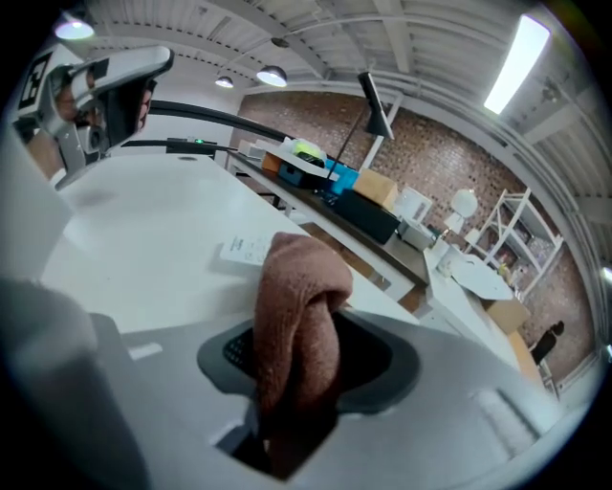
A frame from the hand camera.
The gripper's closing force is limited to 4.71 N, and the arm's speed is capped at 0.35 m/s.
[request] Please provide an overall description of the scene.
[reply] A wide-angle view shows a bright indoor workspace with white tables, a brick wall and a white ceiling fitted with lamps. In the foreground, a reddish-brown piece of fabric is positioned at the dark fingers of a gripper. Boxes, a desk lamp and other items rest on a surface along the wall, and a white shelving unit stands to the right.
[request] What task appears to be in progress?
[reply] Handling a piece of fabric with a gripper
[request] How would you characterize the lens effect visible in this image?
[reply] Strong fisheye distortion with dark corners
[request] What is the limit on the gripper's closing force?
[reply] The gripper's closing force is limited to 4.71 N.
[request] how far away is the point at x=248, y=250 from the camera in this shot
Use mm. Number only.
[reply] 166
